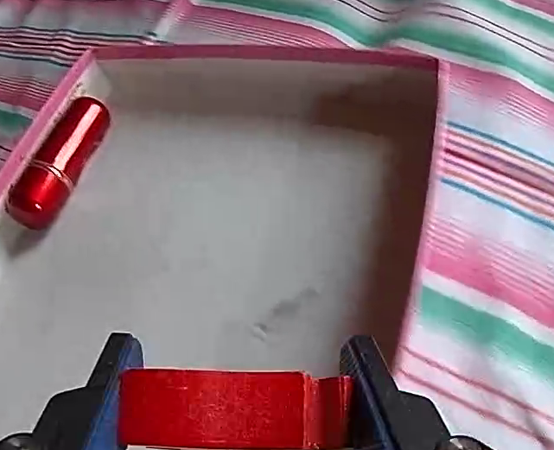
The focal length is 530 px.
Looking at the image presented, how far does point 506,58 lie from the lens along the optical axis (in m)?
0.24

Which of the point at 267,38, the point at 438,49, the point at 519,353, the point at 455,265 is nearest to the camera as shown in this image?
the point at 519,353

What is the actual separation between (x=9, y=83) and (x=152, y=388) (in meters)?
0.31

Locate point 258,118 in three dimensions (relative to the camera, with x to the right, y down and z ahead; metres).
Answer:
(-0.008, -0.050, 0.245)

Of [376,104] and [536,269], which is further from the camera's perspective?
[376,104]

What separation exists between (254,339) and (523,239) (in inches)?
4.29

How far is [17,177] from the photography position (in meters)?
0.23

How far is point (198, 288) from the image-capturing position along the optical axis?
20.3cm

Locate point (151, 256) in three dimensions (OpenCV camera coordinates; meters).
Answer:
(-0.052, 0.013, 0.215)

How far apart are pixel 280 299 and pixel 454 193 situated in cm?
8.1

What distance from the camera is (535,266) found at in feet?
0.60

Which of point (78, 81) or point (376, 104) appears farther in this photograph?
point (78, 81)

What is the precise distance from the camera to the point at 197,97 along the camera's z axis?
0.839 ft

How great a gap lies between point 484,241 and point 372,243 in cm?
4.4

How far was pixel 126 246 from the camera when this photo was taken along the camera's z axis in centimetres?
22.1

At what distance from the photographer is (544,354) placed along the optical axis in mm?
166

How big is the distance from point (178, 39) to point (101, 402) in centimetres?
25.5

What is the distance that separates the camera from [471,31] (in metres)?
0.25

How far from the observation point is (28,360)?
19.9 cm

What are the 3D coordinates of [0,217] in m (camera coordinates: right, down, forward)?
(-0.129, -0.003, 0.226)

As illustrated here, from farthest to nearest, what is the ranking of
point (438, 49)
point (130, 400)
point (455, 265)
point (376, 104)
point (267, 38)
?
point (267, 38), point (438, 49), point (376, 104), point (455, 265), point (130, 400)

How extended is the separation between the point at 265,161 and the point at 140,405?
150mm

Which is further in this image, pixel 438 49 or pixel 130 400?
pixel 438 49
